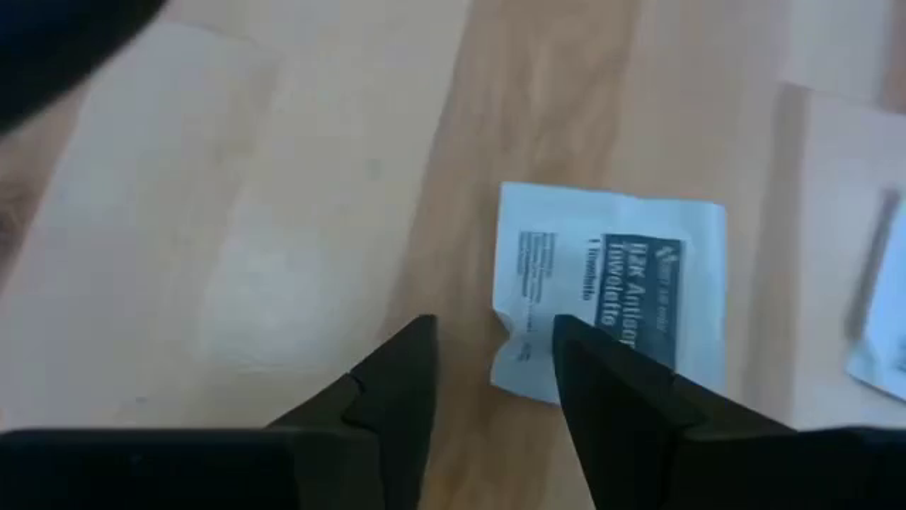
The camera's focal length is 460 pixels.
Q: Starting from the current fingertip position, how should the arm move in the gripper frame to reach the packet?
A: 3.0 cm right, 0.3 cm up and 1.1 cm forward
